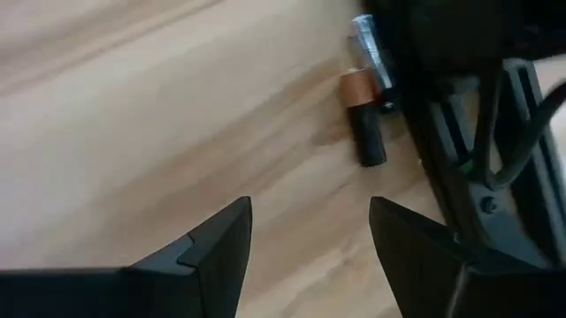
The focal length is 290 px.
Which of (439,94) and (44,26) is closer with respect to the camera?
(44,26)

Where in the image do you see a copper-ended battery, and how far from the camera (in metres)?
(363, 119), 0.147 metres

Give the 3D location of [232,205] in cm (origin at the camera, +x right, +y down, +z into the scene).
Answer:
(-1.9, 1.5, 9.4)

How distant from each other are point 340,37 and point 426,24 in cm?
4.4

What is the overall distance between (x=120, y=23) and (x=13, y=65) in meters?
0.04

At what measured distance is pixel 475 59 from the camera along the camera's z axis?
101 mm

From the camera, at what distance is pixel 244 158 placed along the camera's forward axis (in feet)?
0.45

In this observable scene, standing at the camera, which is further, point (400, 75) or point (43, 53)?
point (400, 75)

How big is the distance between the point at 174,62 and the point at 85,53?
0.03 meters

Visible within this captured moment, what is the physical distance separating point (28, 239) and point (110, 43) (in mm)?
87

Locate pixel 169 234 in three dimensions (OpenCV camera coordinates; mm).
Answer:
(-55, 35, 131)

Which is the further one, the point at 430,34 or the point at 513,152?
the point at 513,152

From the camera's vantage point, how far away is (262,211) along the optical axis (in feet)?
0.47

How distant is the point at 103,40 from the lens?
0.379 ft

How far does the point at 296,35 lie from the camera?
139 mm

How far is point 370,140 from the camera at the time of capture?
14.9cm

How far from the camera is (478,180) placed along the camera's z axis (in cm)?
14.9

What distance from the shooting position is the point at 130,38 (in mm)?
118
